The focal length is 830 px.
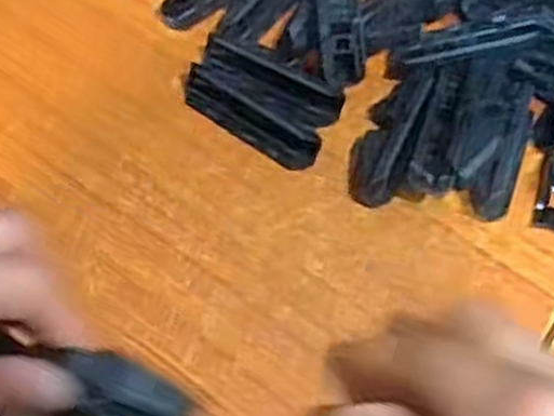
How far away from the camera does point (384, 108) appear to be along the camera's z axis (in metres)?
0.416

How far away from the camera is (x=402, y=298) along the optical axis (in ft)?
1.210

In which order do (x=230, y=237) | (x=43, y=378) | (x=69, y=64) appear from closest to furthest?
(x=43, y=378) → (x=230, y=237) → (x=69, y=64)

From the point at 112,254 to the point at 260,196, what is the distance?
0.074 meters

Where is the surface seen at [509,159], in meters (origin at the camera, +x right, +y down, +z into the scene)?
(0.106, -0.022, 0.386)

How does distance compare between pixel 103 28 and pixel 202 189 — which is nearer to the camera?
pixel 202 189

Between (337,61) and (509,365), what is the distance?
0.611 ft

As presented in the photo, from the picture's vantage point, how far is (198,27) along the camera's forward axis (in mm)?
434

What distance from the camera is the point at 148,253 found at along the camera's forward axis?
1.213ft

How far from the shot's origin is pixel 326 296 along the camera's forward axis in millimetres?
366

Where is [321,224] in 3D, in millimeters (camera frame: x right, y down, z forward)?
(20, 7, 385)

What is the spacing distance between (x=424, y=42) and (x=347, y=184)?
8.6 cm

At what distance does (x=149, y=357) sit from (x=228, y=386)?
0.035m

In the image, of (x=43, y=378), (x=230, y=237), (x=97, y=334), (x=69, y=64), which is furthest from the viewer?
(x=69, y=64)

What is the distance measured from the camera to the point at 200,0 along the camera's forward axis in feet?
1.423

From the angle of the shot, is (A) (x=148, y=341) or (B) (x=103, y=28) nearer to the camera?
(A) (x=148, y=341)

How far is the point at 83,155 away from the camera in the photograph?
0.393 metres

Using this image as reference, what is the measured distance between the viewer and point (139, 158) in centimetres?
39.5

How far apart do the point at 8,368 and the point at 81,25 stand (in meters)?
0.203

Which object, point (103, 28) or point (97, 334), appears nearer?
point (97, 334)

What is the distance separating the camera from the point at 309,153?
393mm

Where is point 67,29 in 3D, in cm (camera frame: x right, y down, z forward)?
(-10.8, -9.2, 42.9)

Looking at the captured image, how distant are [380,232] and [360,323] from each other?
0.047 m
